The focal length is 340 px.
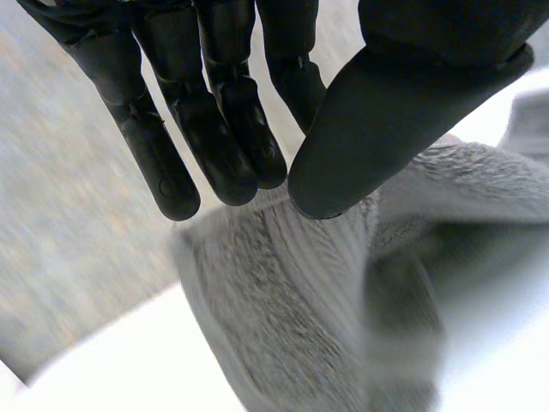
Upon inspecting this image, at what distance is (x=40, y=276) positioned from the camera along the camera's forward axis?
53.2cm

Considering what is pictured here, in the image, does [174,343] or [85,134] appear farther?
[85,134]

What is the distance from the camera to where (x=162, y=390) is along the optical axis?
0.36 meters

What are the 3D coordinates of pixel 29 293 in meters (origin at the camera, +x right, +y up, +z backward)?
(-0.391, -0.135, -0.531)

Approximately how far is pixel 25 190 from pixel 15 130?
89 millimetres

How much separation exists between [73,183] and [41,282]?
6.65 inches

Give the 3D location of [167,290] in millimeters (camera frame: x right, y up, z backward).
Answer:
(-192, -146, -601)

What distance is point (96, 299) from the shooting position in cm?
56.6

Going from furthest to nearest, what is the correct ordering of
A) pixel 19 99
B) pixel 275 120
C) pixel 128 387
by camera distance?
pixel 275 120 > pixel 19 99 > pixel 128 387

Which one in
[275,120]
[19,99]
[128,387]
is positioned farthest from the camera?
[275,120]

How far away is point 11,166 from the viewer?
1.621ft

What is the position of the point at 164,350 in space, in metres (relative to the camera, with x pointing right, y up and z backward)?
(-0.141, -0.181, -0.427)

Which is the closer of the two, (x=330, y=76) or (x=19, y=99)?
(x=19, y=99)

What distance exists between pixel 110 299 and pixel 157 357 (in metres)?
0.21

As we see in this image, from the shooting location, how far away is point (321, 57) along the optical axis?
0.62 m

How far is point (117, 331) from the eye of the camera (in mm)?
543

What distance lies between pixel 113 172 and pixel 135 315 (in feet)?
0.79

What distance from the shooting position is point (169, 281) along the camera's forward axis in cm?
60.1

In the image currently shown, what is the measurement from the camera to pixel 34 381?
0.53 m

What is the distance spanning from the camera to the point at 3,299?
20.49 inches

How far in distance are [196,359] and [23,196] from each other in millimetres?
369

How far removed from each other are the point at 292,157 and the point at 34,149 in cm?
41.8
